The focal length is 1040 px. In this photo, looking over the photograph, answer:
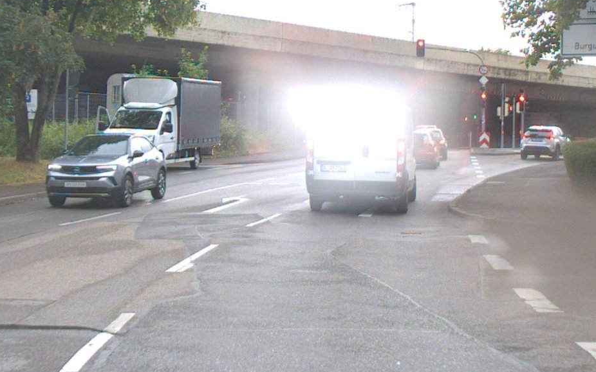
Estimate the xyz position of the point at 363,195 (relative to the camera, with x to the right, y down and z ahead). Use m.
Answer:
(1.30, 0.18, 20.55)

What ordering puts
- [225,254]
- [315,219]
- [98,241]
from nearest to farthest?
[225,254] → [98,241] → [315,219]

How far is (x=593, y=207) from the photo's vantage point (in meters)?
21.6

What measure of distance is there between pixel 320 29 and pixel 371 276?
55.0m

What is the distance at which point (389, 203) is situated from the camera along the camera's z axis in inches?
844

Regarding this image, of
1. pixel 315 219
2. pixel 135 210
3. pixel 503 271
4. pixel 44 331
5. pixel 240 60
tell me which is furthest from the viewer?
pixel 240 60

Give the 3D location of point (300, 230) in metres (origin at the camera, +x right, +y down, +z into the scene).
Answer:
(0.05, 0.71, 17.45)

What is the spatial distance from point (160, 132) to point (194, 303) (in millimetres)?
26104

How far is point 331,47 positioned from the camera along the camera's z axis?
66.4m

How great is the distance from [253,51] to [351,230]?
47.7 metres

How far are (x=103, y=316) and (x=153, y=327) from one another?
2.22 feet

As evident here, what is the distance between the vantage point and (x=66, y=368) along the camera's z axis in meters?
6.91

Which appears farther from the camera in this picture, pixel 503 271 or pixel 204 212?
pixel 204 212

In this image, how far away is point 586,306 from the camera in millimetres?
9958

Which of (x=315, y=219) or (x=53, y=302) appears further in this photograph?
(x=315, y=219)

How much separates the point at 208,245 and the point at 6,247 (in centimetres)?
285

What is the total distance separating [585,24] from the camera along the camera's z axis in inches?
866

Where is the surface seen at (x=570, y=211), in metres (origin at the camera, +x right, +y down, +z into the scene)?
(5.36, 0.47, 20.74)

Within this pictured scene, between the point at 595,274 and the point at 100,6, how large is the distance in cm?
2537

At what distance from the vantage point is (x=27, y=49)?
2518cm

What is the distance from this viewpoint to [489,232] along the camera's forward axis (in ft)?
57.7

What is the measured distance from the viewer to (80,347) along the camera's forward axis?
7.53 metres
